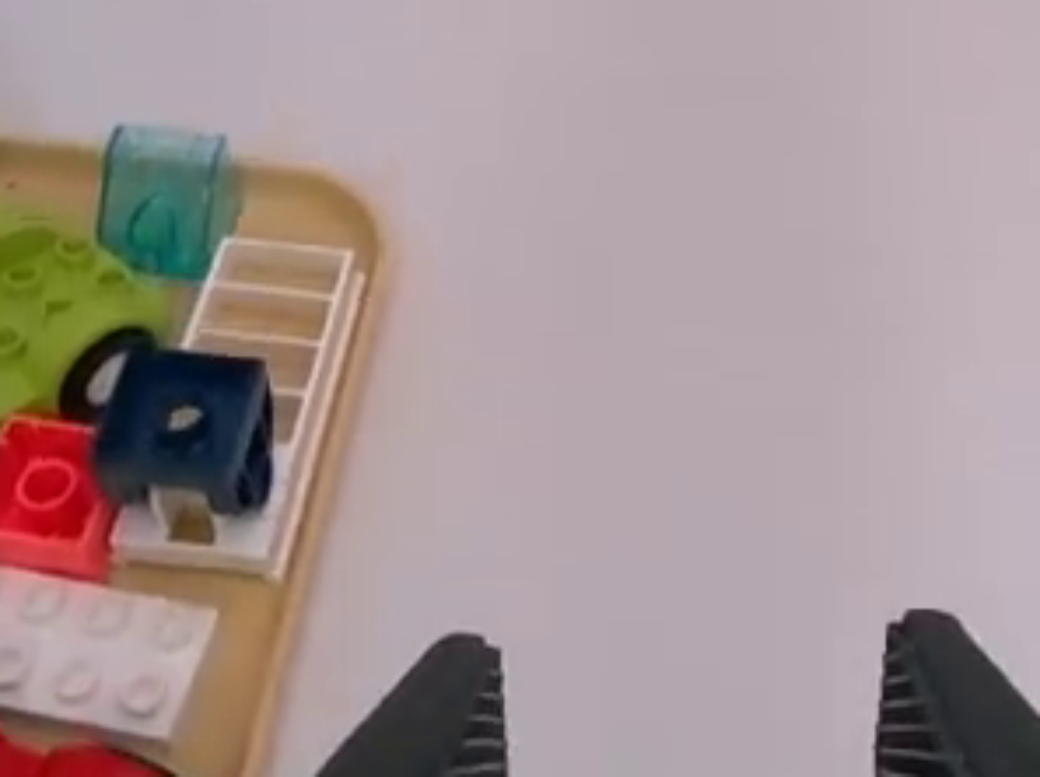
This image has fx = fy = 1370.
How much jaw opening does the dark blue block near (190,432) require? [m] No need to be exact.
0.04 m
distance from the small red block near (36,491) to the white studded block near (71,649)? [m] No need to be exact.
0.04 m
